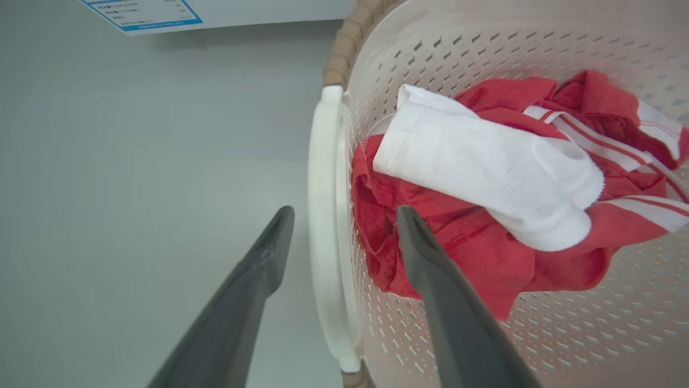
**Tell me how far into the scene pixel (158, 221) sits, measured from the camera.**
The range from the camera to pixel (158, 221) is 248 mm.

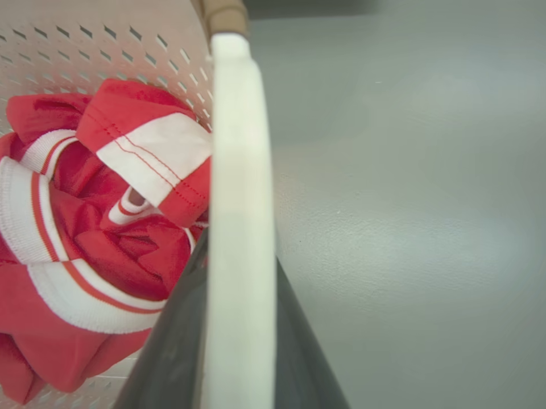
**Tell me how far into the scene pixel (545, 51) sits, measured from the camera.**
The range from the camera to pixel (545, 51) is 202 mm.

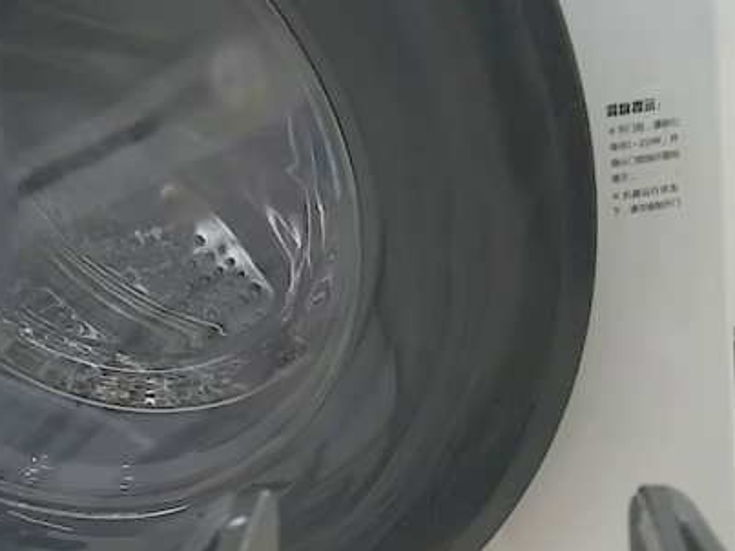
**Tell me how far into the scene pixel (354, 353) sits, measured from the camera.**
The range from the camera to pixel (354, 353) is 441 mm.

